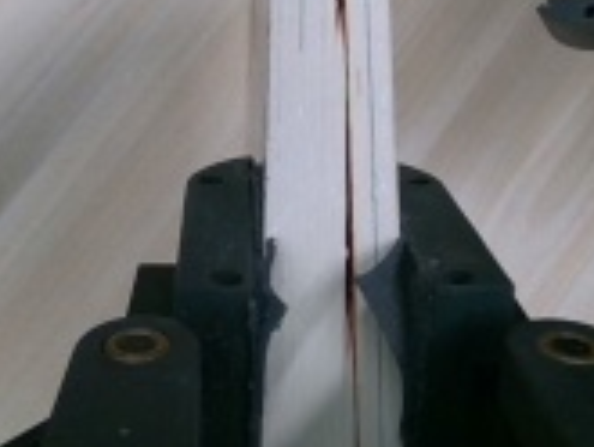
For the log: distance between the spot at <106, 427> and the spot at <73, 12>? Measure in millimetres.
209 millimetres

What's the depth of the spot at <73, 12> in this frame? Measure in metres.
0.244 metres

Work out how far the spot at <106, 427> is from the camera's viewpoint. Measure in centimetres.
6.1 centimetres

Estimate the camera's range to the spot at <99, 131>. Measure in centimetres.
24.2 centimetres

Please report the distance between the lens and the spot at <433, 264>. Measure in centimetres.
8.3 centimetres

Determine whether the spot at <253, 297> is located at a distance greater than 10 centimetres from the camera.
No

